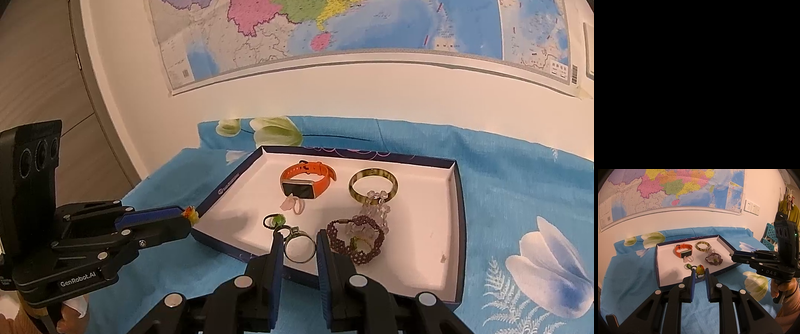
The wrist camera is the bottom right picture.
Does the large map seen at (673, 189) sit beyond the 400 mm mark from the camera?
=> No.
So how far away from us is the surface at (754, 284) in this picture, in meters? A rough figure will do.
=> 0.20 m.
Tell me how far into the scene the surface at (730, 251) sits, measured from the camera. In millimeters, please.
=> 322 mm.
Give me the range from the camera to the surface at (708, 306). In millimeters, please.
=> 151 mm.
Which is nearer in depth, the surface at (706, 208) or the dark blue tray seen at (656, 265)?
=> The dark blue tray seen at (656, 265).
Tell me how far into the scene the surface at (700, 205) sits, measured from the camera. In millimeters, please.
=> 332 mm.
